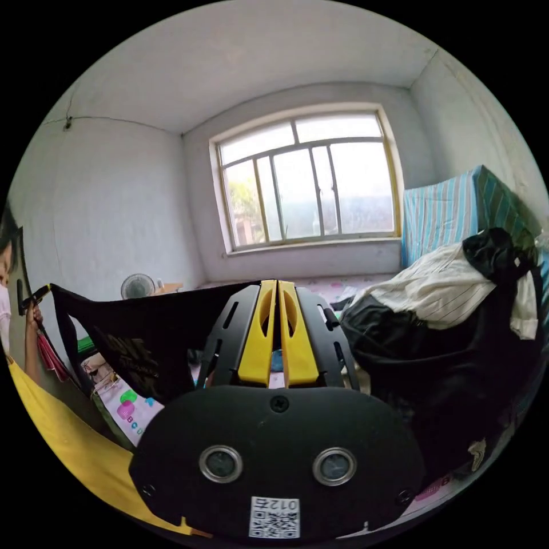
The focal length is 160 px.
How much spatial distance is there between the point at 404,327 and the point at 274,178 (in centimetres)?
231.9

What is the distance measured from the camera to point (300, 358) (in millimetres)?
65

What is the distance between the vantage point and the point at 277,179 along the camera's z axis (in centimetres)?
205.0

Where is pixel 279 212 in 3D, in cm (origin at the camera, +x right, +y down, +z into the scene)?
(5.0, -98.0, 222.8)

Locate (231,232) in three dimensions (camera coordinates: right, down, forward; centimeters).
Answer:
(-73.1, -77.1, 250.5)

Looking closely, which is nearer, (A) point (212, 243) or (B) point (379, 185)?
(B) point (379, 185)

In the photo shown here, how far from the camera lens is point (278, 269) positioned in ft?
7.65

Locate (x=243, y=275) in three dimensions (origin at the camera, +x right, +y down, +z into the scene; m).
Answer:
(-0.513, -0.060, 2.539)

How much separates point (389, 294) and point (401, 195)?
182.8 centimetres

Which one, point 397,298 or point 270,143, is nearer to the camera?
point 397,298

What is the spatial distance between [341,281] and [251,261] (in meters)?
1.32

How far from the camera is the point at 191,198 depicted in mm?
2254

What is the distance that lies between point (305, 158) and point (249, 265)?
1.77m

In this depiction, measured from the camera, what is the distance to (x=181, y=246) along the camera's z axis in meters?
2.21

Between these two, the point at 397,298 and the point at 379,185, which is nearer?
the point at 397,298

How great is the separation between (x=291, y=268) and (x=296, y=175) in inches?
52.47

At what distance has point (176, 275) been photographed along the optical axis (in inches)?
84.87

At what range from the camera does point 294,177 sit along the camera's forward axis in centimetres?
197.8

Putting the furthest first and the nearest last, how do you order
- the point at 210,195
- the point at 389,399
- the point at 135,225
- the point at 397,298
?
the point at 210,195 → the point at 135,225 → the point at 397,298 → the point at 389,399

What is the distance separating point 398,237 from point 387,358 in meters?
2.05

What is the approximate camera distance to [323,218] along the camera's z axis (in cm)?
209.8

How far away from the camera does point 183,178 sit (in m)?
2.06

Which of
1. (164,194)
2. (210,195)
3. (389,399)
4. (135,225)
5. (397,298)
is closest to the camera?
(389,399)
